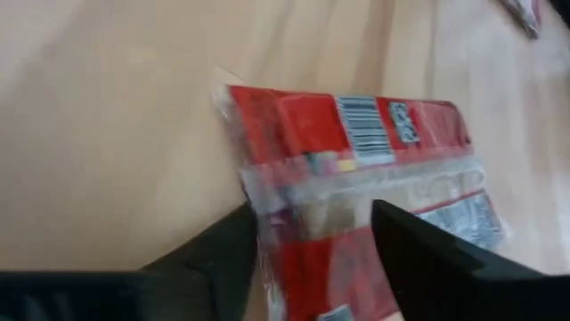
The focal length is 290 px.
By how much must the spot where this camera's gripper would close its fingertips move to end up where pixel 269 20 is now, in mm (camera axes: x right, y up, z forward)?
(-19, 84, 25)

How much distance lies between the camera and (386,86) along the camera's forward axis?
17.6 cm

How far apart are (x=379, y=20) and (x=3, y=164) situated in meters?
0.199

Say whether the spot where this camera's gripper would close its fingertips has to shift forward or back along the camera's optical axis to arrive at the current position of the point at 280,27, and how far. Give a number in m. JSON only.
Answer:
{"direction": "forward", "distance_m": 0.028}

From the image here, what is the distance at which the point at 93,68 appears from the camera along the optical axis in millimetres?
90

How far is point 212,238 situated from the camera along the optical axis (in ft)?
0.241

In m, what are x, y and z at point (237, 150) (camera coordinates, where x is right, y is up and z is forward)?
(-0.018, 0.004, 0.106)

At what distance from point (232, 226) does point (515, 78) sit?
376mm

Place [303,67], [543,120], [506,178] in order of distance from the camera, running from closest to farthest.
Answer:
[303,67]
[506,178]
[543,120]

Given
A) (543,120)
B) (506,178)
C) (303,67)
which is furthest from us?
(543,120)

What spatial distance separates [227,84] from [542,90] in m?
0.441

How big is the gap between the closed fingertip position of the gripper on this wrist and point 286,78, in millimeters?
63

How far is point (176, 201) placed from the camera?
0.311 feet

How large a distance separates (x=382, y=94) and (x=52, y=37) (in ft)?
0.501

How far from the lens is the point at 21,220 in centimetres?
7.3

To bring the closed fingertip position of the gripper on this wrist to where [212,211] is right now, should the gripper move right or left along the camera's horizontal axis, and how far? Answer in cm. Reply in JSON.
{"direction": "left", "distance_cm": 3.7}

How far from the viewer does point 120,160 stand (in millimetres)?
88

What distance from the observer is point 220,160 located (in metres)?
0.107

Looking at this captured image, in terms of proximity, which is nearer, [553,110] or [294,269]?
[294,269]

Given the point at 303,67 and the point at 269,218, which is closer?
the point at 269,218

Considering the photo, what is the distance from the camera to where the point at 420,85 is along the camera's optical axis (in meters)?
0.200

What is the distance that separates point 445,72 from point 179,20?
202 mm

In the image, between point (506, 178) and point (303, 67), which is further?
point (506, 178)

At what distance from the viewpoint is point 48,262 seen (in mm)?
74

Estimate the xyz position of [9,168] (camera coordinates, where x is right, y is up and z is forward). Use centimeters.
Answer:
(-7.2, -0.2, 7.4)

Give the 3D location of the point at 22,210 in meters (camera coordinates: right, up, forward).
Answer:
(-0.068, -0.012, 0.074)

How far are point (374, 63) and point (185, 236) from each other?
144mm
